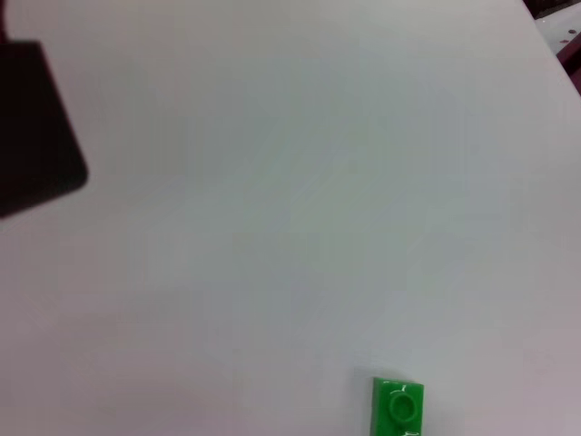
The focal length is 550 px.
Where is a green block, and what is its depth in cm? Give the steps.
Position in the image: (398, 405)
Opposite edges: (371, 406), (422, 409)
Size in the image = sqrt((422 - 371)^2 + (409 - 406)^2) = 51 px
Real size ≈ 1.7 cm
Depth = focal length * real size / size in the image = 550 * 1.7 / 51 = 18.3 cm
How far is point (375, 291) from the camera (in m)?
0.201
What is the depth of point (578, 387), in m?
0.197
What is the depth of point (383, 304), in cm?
20.0
